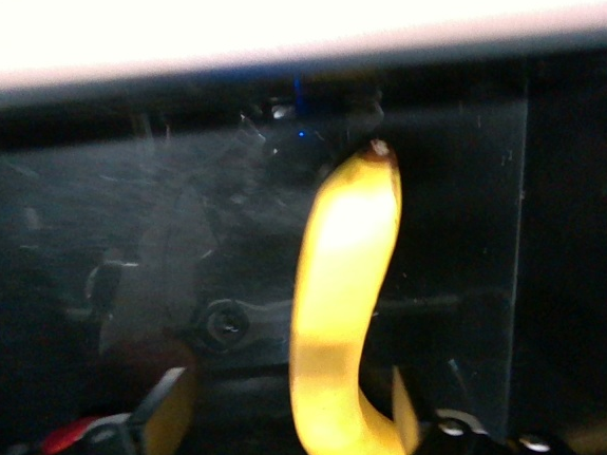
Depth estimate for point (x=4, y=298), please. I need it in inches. 8.3in
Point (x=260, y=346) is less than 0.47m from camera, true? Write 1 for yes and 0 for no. 1
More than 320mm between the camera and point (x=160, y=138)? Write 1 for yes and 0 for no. 0
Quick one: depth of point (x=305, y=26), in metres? 0.094m
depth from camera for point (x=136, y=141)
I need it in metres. 0.185m
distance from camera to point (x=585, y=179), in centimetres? 16.5cm
